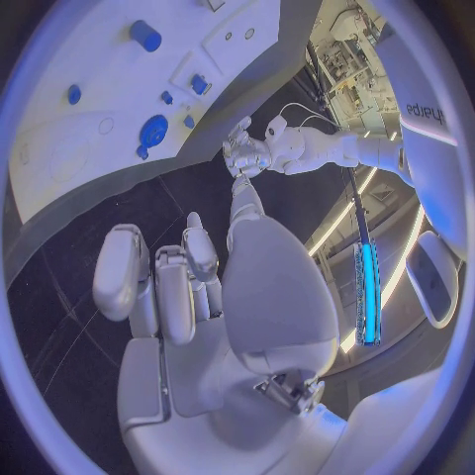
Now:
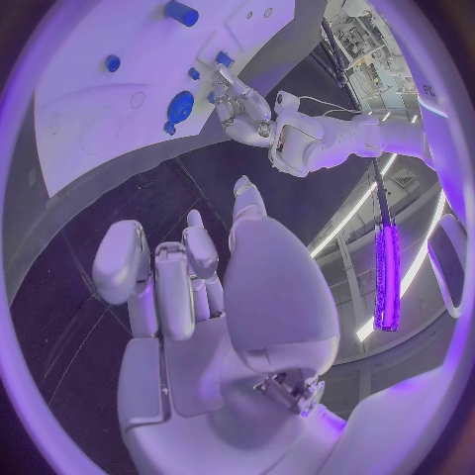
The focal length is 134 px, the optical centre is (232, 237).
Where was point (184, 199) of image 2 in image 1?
[162, 218]
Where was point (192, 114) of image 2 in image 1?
[167, 138]
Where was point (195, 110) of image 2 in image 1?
[170, 134]
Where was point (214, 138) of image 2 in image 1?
[192, 159]
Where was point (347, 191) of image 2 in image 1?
[326, 209]
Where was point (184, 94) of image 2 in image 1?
[157, 118]
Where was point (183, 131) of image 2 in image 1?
[157, 154]
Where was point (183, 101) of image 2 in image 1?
[156, 125]
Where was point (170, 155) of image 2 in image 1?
[145, 178]
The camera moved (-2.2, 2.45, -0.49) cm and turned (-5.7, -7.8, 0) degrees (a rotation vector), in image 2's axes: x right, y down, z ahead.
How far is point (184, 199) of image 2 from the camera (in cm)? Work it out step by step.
Same point in image 1: (162, 218)
Lens distortion: too large to triangulate
Estimated depth ≈ 94.3 cm
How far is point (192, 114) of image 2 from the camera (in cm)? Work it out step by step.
Same point in image 1: (167, 138)
Lens distortion: too large to triangulate
Estimated depth ≈ 27.1 cm
